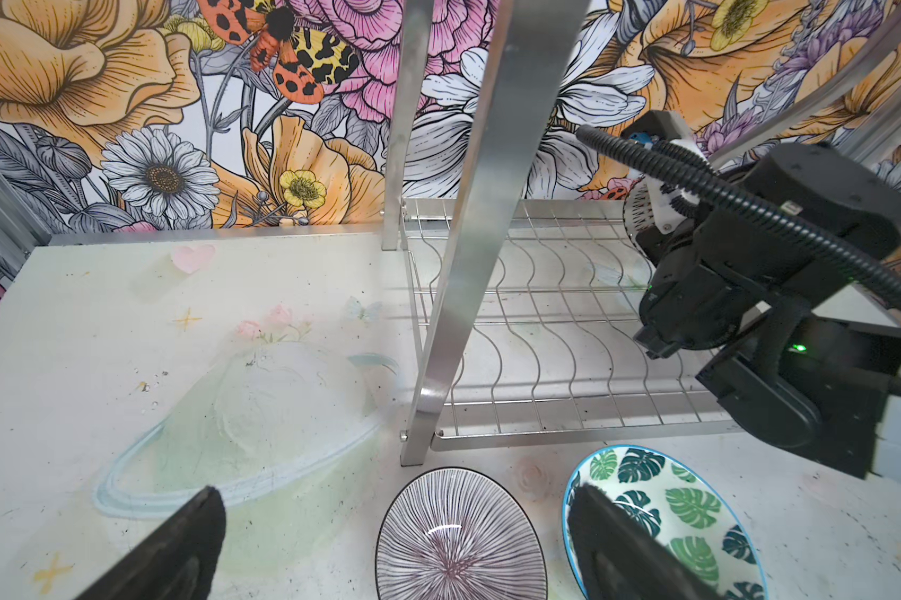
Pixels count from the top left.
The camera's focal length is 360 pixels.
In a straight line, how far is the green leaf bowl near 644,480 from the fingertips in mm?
283 millimeters

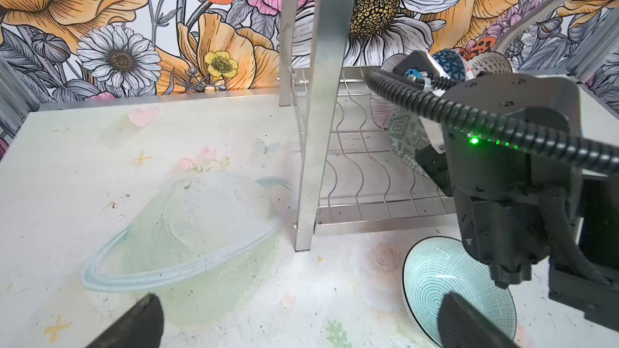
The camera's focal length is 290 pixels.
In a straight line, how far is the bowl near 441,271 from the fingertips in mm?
313 millimeters

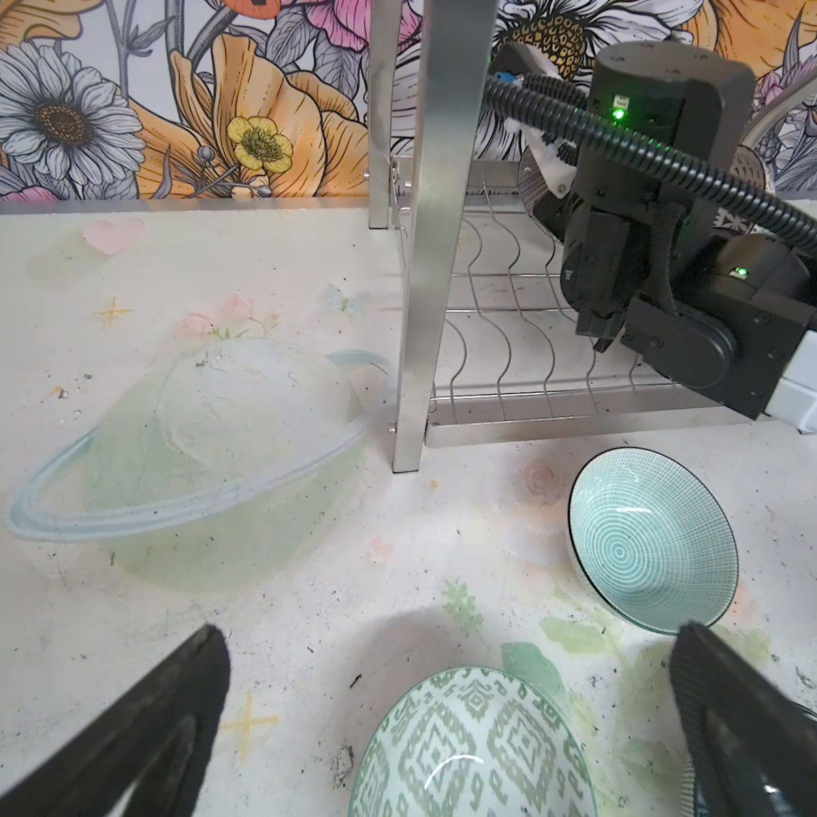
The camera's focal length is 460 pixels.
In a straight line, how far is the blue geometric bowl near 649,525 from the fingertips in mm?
293 millimeters

